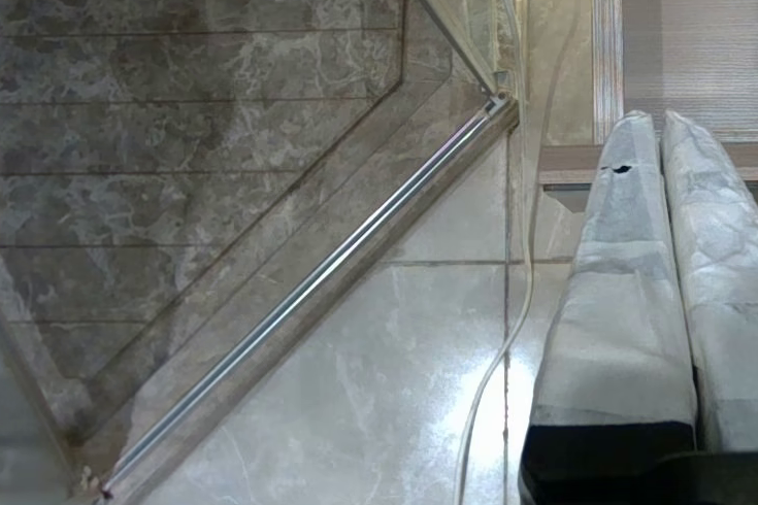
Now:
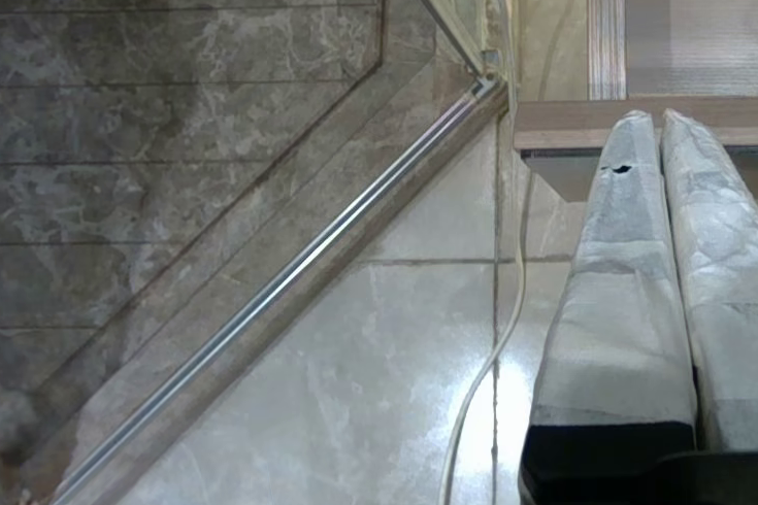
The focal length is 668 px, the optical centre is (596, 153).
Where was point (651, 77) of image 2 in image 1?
[645, 104]
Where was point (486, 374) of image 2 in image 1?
[497, 365]
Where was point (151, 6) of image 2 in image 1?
[191, 30]
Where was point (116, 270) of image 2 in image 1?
[163, 270]
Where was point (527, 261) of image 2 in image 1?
[535, 262]
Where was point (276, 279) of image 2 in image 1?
[309, 279]
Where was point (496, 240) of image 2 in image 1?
[507, 243]
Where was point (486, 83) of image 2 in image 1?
[498, 102]
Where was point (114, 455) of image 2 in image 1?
[165, 436]
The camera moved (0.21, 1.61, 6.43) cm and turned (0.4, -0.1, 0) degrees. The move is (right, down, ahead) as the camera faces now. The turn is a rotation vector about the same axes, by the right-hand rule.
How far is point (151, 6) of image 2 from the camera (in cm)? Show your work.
Same point in image 1: (191, 30)
Lens distortion: small
Without the rotation = (191, 30) rotated by (-0.4, 0.1, 0) degrees = (193, 35)
Disparity in x = 193 - 151 = 42 px
Pixels from centre = 193 - 596 = -403 px
Depth = (focal length * move right - pixels from centre * move ahead) / disparity = (668 * 0.21 - (-403) * 6.43) / 42 = (140.28 - (-2591.29)) / 42 = 2731.57 / 42 = 65.0 cm
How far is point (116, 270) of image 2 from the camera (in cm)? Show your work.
Same point in image 1: (163, 270)
Lens distortion: too large to triangulate
Depth ~ 60.5 cm
